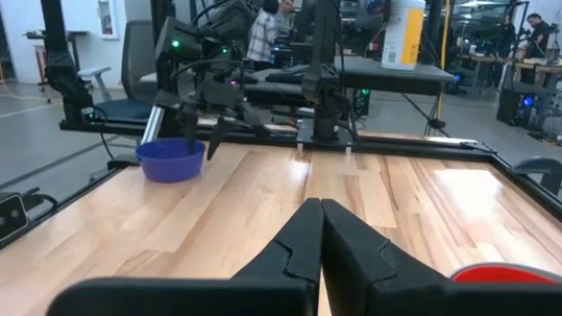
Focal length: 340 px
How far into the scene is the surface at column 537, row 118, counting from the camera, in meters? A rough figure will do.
approximately 4.00 m
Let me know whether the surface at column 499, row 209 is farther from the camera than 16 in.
yes
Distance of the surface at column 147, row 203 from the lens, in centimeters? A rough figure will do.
approximately 50 cm
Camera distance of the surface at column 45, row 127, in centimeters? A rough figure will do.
approximately 349 cm
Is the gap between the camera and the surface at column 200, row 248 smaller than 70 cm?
yes
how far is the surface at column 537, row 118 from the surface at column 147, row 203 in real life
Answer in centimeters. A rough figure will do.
approximately 487 cm
